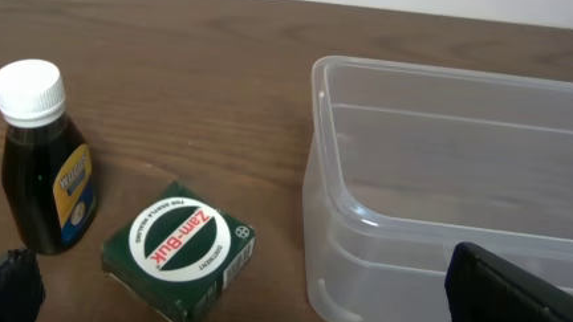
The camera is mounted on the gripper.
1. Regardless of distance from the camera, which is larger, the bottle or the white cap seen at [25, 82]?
bottle
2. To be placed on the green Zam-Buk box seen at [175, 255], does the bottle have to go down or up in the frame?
down
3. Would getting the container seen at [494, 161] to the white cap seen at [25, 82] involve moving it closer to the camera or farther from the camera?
closer
